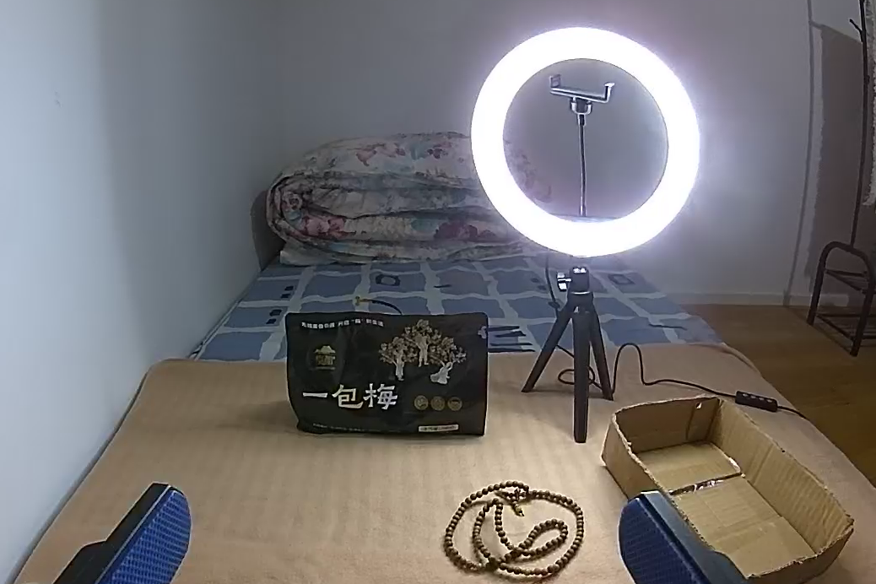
Suppose the image were accidentally flipped top-to-bottom. On which side of centre would the cardboard box located at (756, 506) then be, left or right?
(A) right (B) left
Answer:
A
Which way should I slide the crop box to centre the cardboard box located at (756, 506), left or right?
(A) right (B) left
Answer:
A
